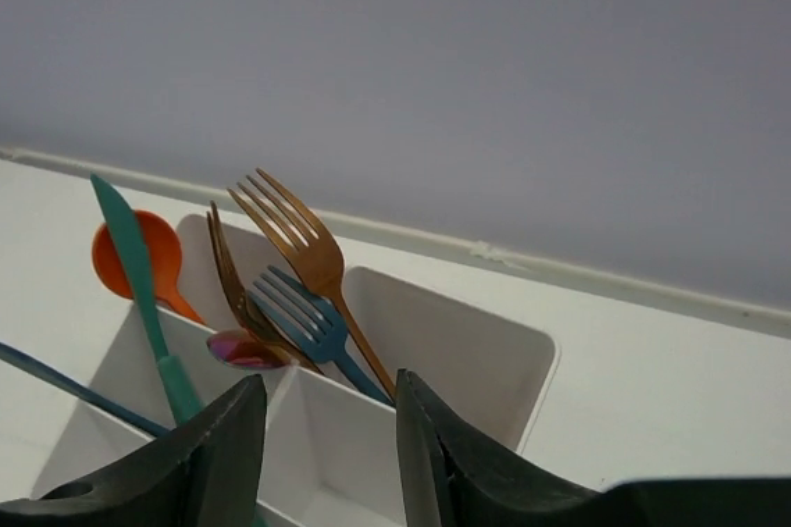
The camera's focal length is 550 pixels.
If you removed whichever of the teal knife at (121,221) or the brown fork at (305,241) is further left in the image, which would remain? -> The brown fork
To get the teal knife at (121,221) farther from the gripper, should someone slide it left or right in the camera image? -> Left
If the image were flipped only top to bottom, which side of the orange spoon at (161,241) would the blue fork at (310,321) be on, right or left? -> Right
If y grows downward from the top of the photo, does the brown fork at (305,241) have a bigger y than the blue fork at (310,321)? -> No
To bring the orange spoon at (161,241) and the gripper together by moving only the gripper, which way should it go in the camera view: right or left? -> Left
